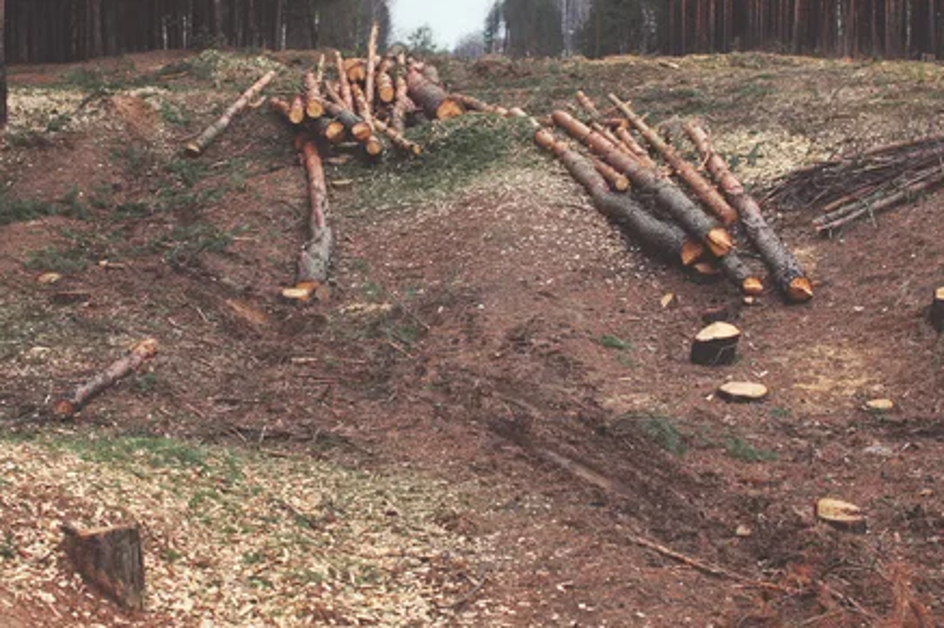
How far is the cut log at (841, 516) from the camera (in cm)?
594.1
